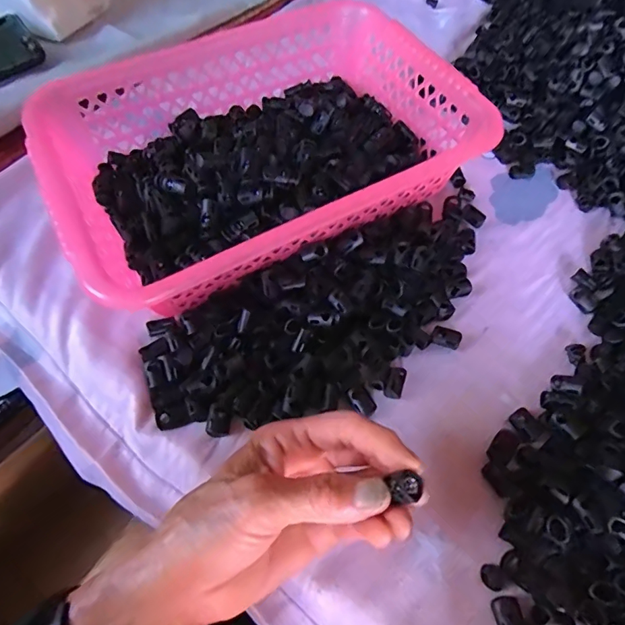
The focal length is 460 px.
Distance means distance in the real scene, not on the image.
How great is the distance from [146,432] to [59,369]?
0.085 m

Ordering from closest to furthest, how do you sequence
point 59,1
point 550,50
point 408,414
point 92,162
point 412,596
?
point 412,596
point 408,414
point 92,162
point 550,50
point 59,1

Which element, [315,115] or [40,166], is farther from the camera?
[315,115]

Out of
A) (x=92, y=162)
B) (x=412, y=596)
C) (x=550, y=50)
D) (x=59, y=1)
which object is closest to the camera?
(x=412, y=596)

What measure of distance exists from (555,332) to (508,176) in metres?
0.153

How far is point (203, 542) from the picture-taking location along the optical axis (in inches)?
8.19

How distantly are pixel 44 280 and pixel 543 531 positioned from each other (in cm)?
37.6

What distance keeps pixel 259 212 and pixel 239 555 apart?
21.3 cm

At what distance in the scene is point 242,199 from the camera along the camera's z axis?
0.322 meters

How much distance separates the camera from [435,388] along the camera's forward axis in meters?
0.312

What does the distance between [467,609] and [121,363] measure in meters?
0.254

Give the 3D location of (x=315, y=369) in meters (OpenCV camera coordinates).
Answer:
(0.002, 0.036, 0.297)

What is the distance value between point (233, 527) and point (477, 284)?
0.242 meters

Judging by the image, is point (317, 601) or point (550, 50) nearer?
point (317, 601)

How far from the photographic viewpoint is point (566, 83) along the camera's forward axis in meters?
0.411

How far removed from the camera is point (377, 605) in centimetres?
24.8

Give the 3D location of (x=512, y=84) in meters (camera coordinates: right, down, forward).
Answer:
(0.191, -0.218, 0.435)

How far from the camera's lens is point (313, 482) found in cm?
21.5

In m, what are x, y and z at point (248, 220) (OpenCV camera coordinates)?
(-0.045, -0.064, 0.323)

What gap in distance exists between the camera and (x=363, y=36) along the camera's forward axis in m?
0.411

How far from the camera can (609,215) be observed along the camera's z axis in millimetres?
382

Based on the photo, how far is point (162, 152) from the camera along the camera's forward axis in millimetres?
361

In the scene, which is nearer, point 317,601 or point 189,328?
point 317,601
